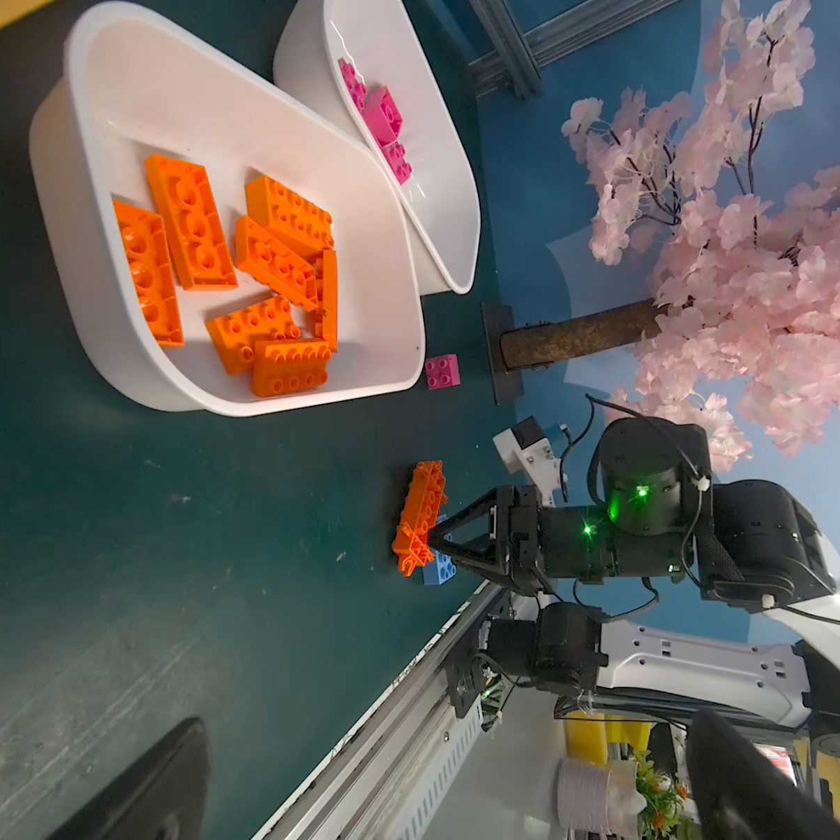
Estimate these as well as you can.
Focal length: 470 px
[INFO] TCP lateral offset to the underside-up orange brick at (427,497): 1.8 cm to the left
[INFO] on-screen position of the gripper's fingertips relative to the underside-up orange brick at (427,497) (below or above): below
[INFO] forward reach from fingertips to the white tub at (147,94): 22.1 cm
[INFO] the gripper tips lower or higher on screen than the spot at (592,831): higher
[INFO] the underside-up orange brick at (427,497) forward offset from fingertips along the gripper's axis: 33.8 cm
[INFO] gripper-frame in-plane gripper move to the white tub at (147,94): 14.5 cm to the left; 13.5 cm up
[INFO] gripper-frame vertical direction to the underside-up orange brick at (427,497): down
